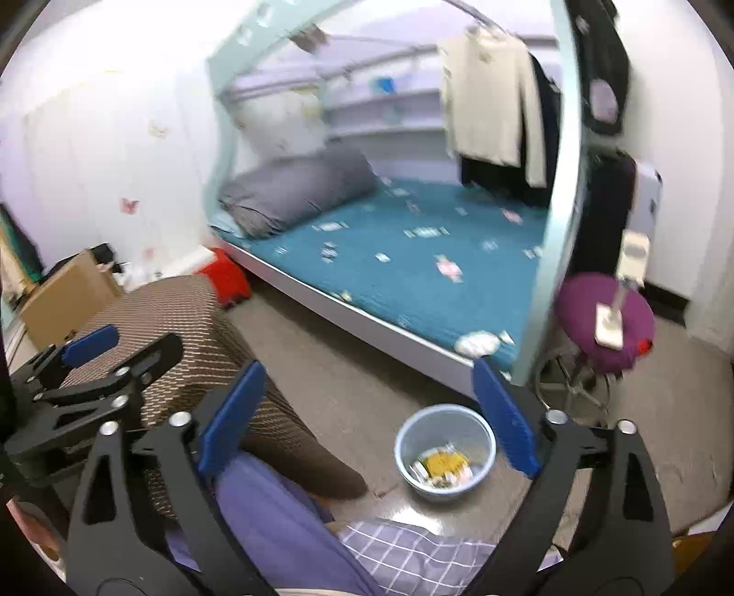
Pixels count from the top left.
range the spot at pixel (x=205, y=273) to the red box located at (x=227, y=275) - 5.7 inches
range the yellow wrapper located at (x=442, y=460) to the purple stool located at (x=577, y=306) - 23.5 inches
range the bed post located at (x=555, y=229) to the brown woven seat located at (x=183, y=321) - 25.6 inches
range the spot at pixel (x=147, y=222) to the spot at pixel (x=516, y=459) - 79.5 inches
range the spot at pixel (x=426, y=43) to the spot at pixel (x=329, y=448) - 83.8 inches
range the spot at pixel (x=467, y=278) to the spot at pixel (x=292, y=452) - 27.1 inches
